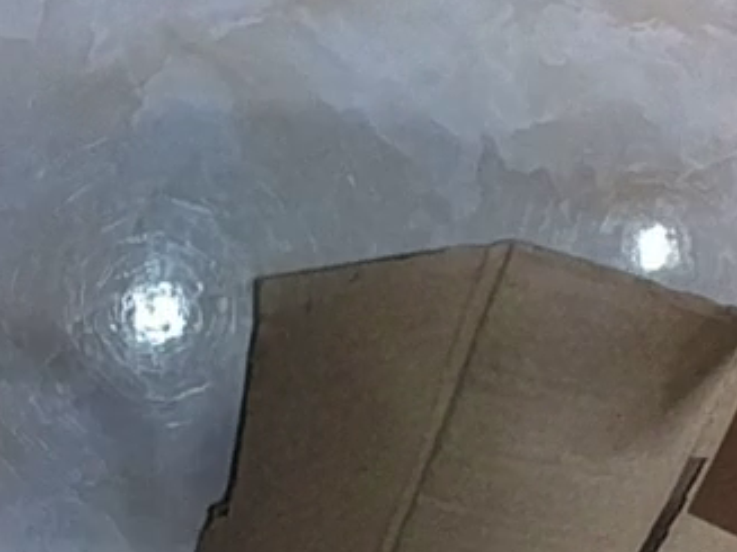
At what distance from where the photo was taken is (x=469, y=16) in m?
0.192

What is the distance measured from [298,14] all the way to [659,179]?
99 mm

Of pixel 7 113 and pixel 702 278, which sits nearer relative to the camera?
pixel 7 113

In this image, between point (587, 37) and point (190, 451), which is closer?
point (190, 451)

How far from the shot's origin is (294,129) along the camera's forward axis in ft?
0.586

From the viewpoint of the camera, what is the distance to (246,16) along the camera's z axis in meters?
0.181

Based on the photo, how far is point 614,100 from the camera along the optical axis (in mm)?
197

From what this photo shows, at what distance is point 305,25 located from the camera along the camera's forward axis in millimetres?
183

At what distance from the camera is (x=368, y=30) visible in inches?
7.34

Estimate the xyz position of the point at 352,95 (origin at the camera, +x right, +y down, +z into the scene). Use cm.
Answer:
(-0.4, -4.2, 18.3)

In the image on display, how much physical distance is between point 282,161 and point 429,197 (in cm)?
3.4

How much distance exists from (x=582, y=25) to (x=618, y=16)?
12mm

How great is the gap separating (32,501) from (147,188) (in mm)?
72

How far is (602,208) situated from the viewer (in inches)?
7.51

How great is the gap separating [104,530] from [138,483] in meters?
0.013

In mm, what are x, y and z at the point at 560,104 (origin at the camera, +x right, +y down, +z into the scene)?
(48, -43, 193)

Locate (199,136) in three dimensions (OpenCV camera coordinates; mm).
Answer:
(-38, -32, 174)

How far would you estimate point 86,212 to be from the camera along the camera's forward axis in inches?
6.57

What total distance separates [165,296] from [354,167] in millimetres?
51

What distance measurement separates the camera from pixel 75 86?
0.171m

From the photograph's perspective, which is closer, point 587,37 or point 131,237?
point 131,237
